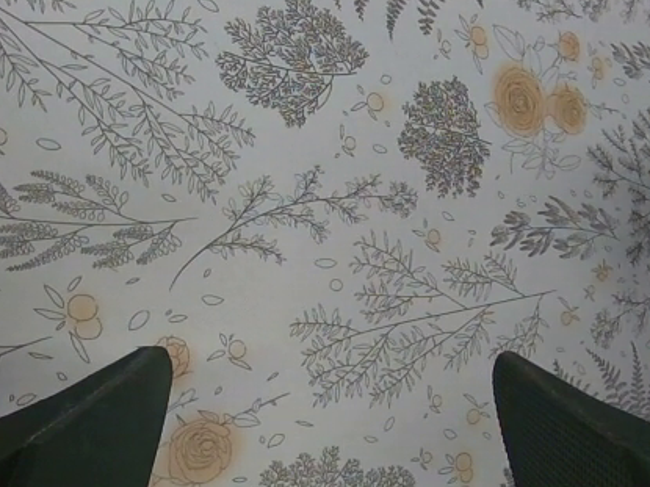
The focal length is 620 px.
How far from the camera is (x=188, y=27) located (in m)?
0.258

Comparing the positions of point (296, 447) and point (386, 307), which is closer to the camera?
point (296, 447)

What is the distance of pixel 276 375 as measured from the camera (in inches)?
10.37

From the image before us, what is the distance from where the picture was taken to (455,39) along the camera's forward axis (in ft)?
1.076

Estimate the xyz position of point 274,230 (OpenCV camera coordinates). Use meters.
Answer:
(-0.022, -0.005, 0.269)

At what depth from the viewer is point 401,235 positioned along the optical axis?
0.989 feet

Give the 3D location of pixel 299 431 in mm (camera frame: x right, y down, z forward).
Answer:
(-11, 83, 267)

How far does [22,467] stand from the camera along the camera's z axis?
0.261ft

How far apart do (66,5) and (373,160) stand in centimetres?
14.3

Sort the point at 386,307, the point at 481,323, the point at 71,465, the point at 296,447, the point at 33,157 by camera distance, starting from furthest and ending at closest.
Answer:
the point at 481,323 → the point at 386,307 → the point at 296,447 → the point at 33,157 → the point at 71,465

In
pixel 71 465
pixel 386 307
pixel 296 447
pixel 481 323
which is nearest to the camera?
pixel 71 465

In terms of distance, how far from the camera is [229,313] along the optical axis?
0.256m

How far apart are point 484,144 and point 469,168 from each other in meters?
0.018

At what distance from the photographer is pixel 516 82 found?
0.348 metres

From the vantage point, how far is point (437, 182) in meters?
0.315

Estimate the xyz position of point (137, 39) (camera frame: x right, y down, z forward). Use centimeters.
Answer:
(-7.4, -8.0, 24.8)

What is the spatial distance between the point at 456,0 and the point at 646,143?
0.170 m

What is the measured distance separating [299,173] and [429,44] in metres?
0.104

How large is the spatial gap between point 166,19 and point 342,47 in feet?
0.269

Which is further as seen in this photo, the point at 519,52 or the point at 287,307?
the point at 519,52

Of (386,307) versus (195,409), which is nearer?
(195,409)

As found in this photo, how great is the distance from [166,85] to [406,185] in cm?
12.2

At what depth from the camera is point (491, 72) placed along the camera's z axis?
33.9cm
